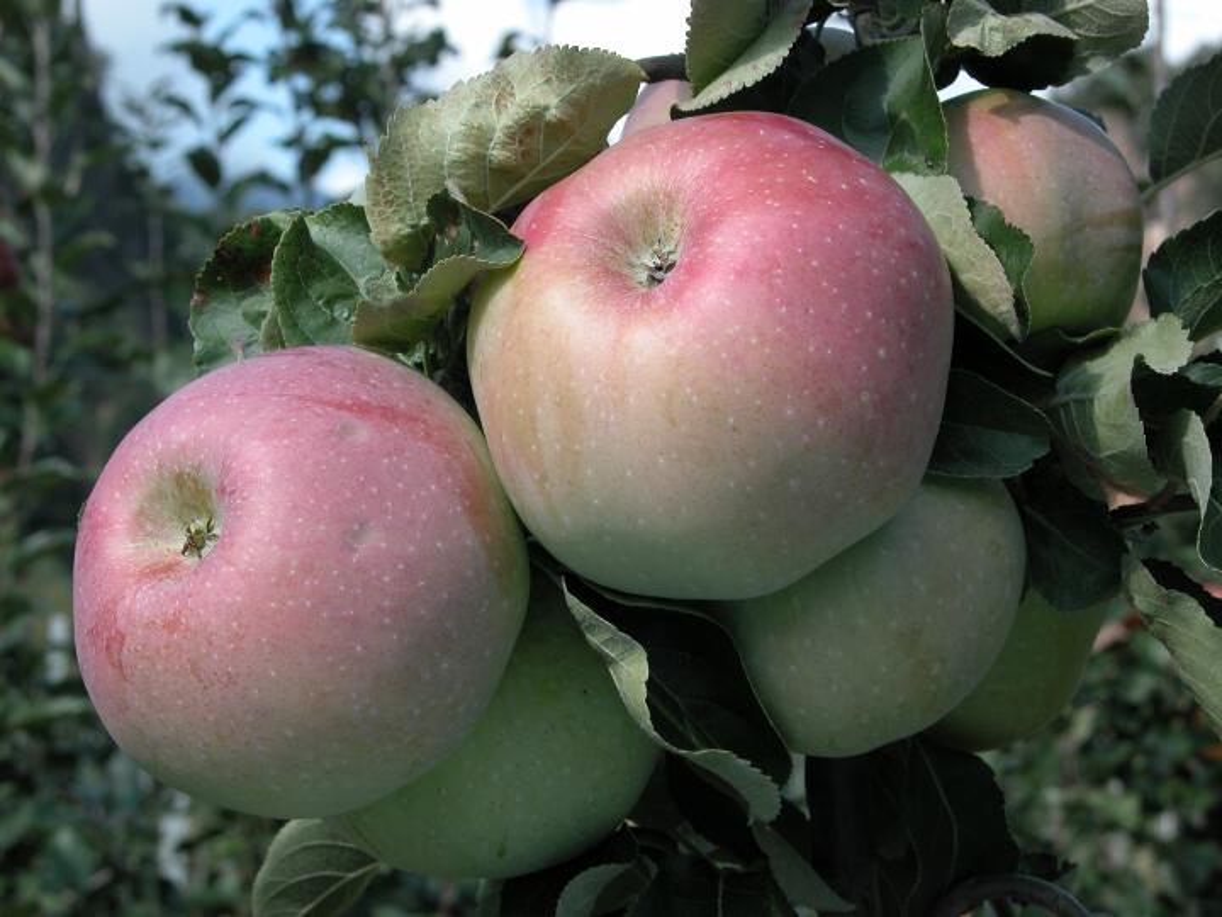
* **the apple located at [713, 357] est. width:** 0.083 m
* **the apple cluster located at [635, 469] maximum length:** 0.191 m
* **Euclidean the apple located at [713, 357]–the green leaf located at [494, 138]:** 0.069 m
